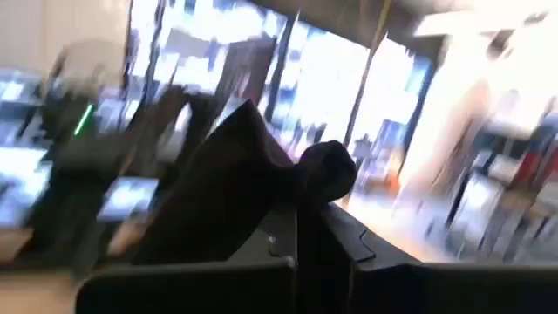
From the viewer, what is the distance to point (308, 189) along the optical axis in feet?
0.345

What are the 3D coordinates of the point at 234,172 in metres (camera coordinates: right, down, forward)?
(-0.019, 0.006, 0.114)

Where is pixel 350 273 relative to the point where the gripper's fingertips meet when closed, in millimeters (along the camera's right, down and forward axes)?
(4, 6, -49)

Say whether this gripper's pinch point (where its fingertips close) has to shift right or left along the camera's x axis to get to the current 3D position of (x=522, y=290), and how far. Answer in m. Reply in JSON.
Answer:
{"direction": "right", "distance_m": 0.021}

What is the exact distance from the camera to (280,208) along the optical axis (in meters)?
0.092

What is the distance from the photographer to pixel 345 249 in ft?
0.213

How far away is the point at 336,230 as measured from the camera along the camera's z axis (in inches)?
2.94

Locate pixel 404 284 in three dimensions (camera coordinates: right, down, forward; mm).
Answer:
(17, 18, 39)

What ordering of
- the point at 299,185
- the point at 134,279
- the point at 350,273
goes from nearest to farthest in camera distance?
1. the point at 134,279
2. the point at 350,273
3. the point at 299,185

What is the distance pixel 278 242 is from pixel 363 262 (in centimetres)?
2.0

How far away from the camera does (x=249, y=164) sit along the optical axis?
11.3 cm

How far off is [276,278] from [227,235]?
7.8 cm

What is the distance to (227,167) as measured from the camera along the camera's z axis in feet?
0.379

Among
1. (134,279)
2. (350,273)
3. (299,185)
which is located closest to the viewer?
(134,279)

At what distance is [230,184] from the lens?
0.114 meters

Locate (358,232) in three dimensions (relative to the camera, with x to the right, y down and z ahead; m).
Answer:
(0.020, 0.019, 0.074)

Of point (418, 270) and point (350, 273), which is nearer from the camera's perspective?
point (418, 270)

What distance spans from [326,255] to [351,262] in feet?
0.061

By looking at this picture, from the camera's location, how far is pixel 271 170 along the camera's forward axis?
110 mm

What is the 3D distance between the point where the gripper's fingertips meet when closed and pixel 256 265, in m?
0.074

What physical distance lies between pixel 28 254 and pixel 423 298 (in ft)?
1.114

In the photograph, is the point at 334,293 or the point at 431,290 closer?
the point at 431,290

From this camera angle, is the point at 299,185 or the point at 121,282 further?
the point at 299,185

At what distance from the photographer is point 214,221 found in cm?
11.2
